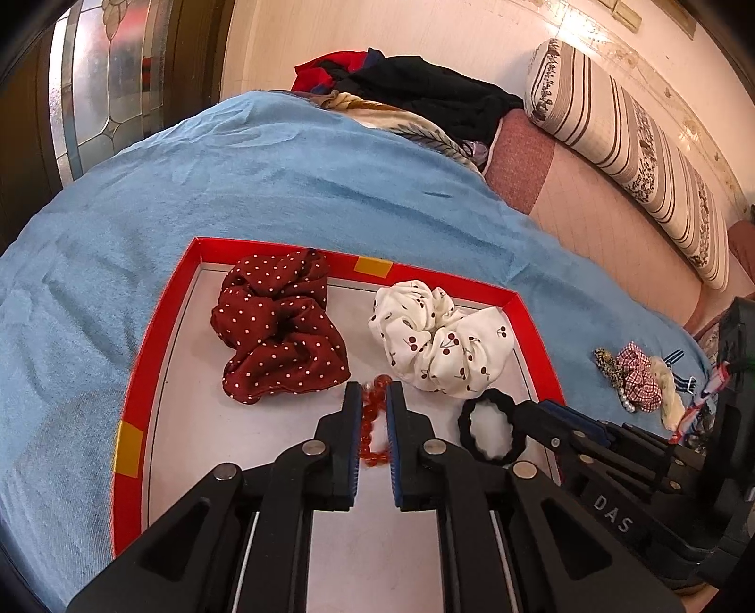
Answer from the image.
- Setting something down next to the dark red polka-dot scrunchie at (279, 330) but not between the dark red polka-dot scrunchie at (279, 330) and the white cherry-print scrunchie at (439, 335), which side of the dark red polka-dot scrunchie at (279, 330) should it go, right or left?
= left
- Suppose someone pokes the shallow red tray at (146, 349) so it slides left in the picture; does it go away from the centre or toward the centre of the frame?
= away from the centre
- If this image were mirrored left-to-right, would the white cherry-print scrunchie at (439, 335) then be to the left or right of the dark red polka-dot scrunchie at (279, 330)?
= left
